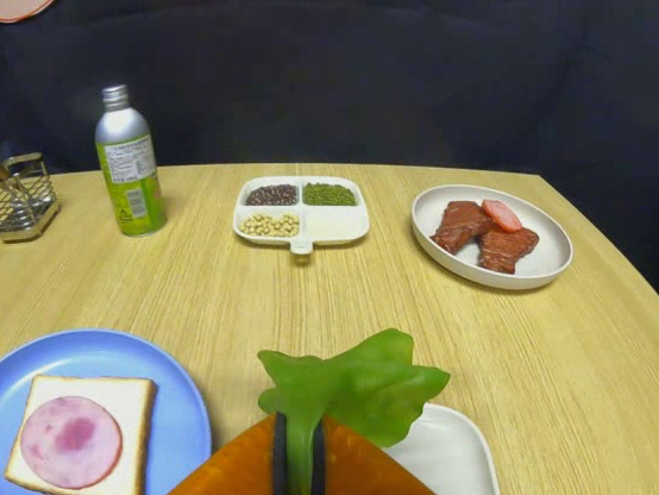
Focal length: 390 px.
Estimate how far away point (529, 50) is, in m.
0.510
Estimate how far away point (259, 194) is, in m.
0.518
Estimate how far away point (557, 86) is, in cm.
54.9
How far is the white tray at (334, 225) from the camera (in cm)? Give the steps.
True size ≈ 16.5 cm
Opposite edges: (233, 215), (368, 215)
Size in pixels = 368 - 233 = 135 px
Distance from the camera = focal length × true size / size in pixels = 390 × 16.5 / 135 = 47.7 cm
